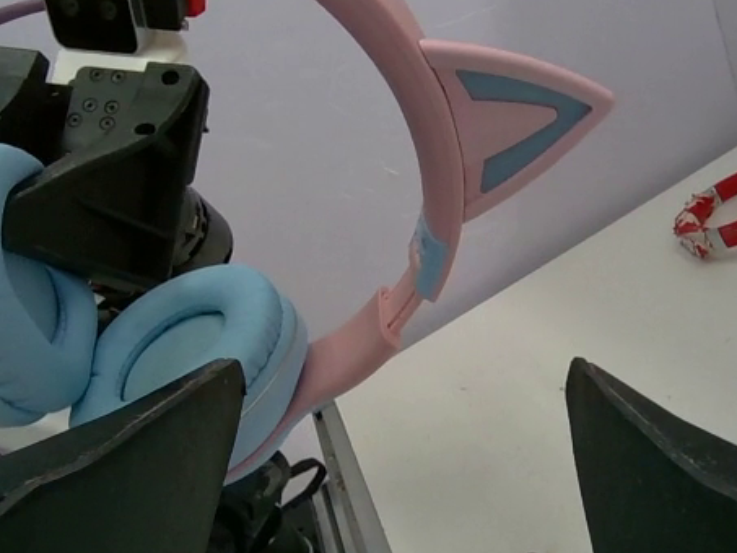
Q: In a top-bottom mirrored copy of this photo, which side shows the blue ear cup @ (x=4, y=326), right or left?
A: Left.
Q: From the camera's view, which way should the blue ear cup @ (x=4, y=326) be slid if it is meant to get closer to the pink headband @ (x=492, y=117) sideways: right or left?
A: Right.
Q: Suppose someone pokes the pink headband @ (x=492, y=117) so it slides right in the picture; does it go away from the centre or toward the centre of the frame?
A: Away from the centre.
